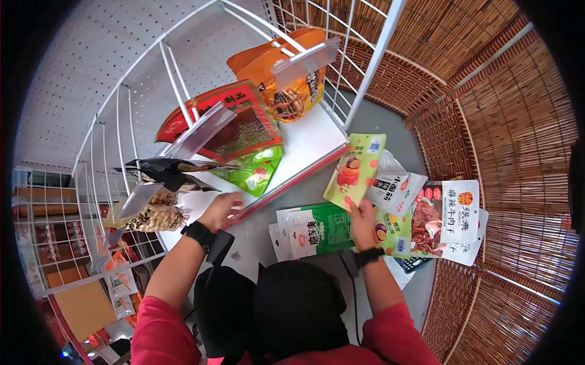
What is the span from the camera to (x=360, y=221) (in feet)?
1.394

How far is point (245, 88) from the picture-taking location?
0.198m

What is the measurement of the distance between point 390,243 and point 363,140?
316mm

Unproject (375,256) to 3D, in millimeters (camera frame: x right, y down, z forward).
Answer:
(175, 157, 381)

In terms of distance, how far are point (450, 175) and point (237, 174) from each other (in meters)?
0.640

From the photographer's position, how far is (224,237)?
31.9 centimetres

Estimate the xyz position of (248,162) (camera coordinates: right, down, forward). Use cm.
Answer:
(-12.8, -6.5, 47.0)

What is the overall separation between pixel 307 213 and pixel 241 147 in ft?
1.033

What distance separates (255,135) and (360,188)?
28.9 cm

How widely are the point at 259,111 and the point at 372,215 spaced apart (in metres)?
0.348

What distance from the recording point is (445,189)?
401 mm

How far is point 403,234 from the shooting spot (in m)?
0.449

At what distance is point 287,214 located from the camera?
0.599 meters

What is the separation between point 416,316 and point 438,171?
25.41 inches

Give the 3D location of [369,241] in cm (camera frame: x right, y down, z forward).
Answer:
(16.2, 12.5, 39.6)

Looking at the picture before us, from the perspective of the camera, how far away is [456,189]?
38.0 centimetres

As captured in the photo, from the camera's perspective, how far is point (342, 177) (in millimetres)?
518

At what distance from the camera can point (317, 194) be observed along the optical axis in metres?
0.666
